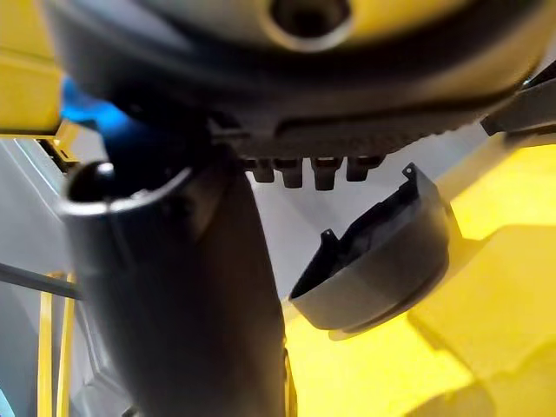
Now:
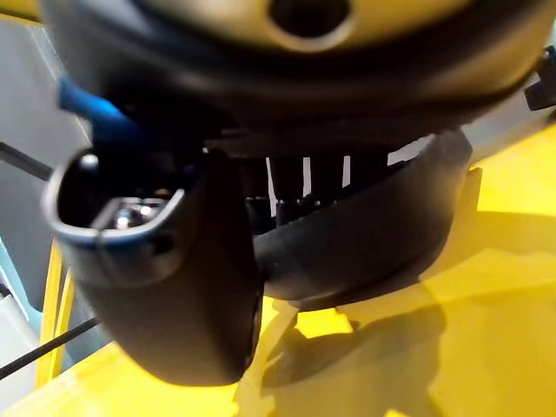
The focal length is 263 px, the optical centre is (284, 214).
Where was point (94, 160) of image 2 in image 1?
on the gripper
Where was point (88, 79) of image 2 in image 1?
on the gripper
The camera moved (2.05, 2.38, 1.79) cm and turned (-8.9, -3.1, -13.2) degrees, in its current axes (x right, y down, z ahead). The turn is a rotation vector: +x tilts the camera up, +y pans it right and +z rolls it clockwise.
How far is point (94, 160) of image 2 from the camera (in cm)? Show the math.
Same point in image 1: it moves with the camera, so can't triangulate
Depth by eye ≈ 6.0 cm
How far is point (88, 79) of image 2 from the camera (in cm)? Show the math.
Same point in image 1: it moves with the camera, so can't triangulate
Depth by eye ≈ 5.3 cm
